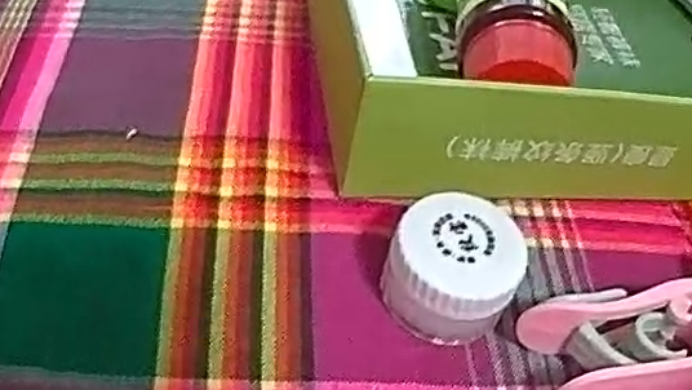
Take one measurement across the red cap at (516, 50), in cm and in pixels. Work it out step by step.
Actual span ≈ 2.5 cm
Endpoints: (466, 46), (573, 55)
Span in pixels = √((573 - 466)² + (55 - 46)²) = 107 px
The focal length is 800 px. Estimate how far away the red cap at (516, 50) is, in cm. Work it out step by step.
Distance from the camera = focal length · actual span / span in pixels = 800 · 2.5 / 107 = 18.7 cm
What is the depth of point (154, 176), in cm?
17.2
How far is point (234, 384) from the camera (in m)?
0.146
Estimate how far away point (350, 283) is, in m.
0.166
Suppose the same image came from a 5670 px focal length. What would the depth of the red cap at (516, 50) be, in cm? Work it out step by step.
Distance from the camera = focal length · actual span / span in pixels = 5670 · 2.5 / 107 = 132.5 cm
